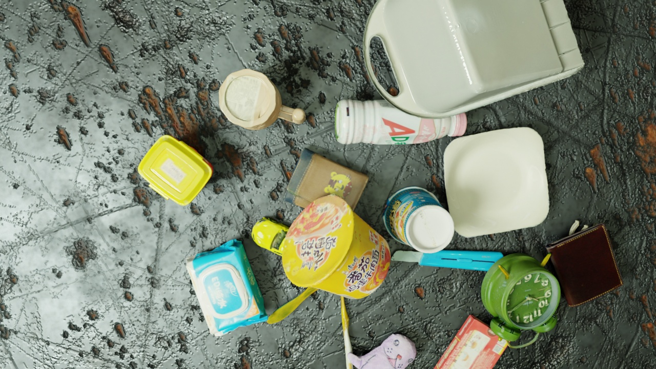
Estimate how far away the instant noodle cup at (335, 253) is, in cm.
69.5
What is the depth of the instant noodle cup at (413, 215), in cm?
71.5
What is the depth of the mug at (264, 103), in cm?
68.5
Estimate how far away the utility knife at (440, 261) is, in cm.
77.1
